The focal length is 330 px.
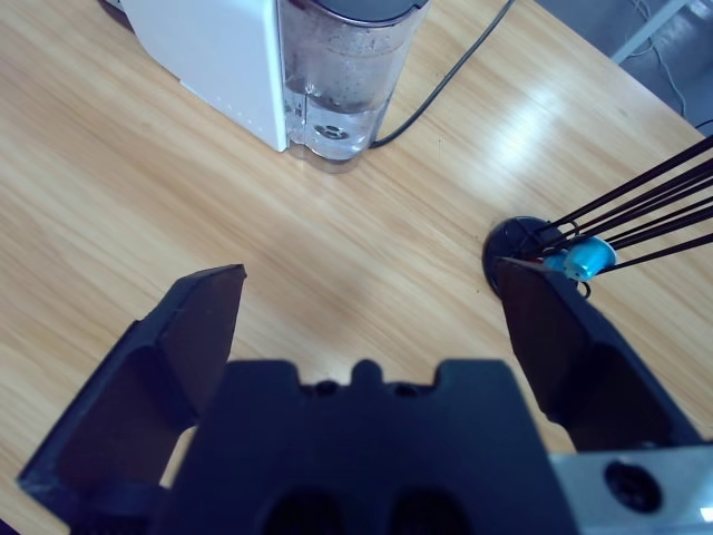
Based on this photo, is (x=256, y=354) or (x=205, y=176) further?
(x=205, y=176)

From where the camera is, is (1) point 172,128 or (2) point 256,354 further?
(1) point 172,128

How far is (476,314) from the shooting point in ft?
1.11

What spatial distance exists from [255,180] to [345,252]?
0.374ft

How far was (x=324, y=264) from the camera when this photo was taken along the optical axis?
12.63 inches

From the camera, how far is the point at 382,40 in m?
0.20

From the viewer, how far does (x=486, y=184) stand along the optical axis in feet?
1.23

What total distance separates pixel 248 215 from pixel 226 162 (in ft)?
0.20

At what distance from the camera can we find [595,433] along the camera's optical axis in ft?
0.24

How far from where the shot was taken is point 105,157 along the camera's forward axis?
0.994ft

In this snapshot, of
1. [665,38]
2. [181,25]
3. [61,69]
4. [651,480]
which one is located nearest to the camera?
[651,480]

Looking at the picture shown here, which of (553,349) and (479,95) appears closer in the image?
(553,349)

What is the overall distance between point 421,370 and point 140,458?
0.27 m

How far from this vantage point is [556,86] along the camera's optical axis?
42.6 cm

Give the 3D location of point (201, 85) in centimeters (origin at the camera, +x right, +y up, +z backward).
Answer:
(-15.7, 18.8, -31.3)

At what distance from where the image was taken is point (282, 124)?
0.30 meters

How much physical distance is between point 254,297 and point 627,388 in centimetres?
28.2

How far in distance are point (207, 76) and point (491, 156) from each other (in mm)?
304

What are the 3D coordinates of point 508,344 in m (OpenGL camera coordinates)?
(0.147, -0.063, -0.340)

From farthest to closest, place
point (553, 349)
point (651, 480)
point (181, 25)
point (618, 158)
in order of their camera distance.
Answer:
1. point (618, 158)
2. point (181, 25)
3. point (553, 349)
4. point (651, 480)

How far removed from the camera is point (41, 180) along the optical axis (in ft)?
0.95

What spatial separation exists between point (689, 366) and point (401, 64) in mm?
452

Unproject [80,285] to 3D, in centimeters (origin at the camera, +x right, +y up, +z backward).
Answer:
(-24.1, -0.2, -27.7)
